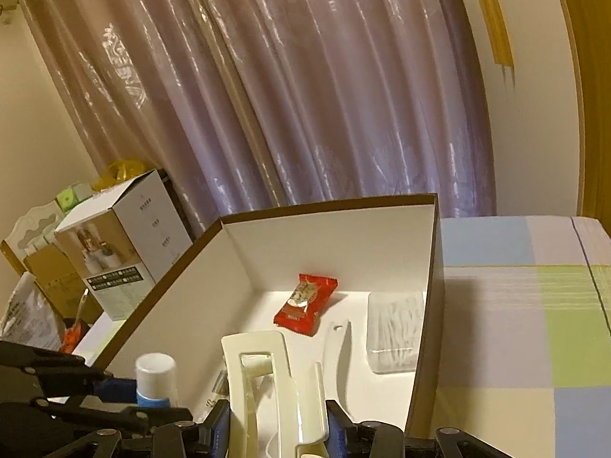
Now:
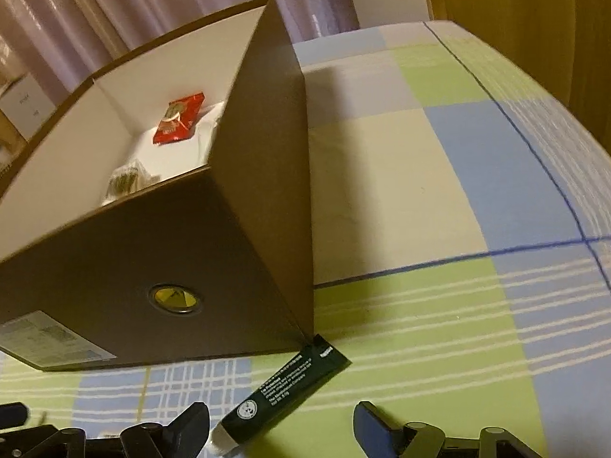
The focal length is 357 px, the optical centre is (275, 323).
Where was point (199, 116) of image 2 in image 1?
[327, 306]
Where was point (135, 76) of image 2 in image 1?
[270, 236]
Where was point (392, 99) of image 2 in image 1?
[529, 363]
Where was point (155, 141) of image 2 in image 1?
[276, 321]
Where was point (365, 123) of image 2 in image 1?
[496, 397]
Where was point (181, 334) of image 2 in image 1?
out of view
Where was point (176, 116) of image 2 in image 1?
[304, 304]
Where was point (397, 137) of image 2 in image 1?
[520, 430]
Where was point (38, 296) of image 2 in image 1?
out of view
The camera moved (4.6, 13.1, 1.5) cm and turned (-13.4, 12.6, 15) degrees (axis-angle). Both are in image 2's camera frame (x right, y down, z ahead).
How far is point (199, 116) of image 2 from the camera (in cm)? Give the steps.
Match in image 1: (327, 306)
Lens distortion: too large to triangulate
Depth by eye ≈ 36.9 cm
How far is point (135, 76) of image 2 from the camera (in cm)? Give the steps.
Match in image 1: (270, 236)
Lens distortion: too large to triangulate
Depth by eye ≈ 32.8 cm
